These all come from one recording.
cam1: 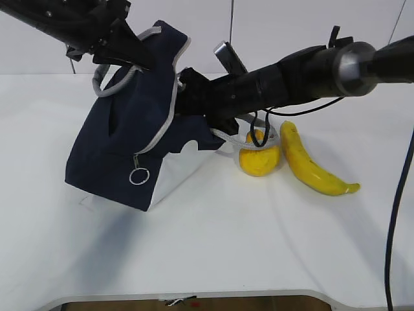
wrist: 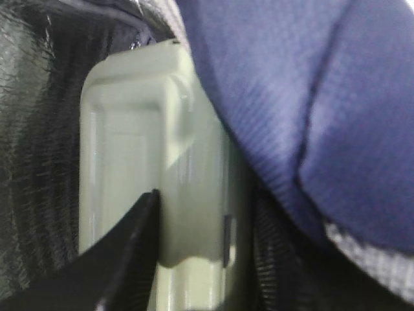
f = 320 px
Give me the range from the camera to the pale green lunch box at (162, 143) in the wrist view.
roughly 0.111 metres
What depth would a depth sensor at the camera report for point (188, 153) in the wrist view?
roughly 0.104 metres
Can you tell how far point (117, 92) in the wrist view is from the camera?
roughly 0.131 metres
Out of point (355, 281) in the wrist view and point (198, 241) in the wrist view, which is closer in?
point (355, 281) in the wrist view
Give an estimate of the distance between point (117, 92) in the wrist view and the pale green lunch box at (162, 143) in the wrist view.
roughly 0.035 metres
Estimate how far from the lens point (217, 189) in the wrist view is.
roughly 0.100 metres
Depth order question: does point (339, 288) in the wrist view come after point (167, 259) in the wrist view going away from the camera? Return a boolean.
false
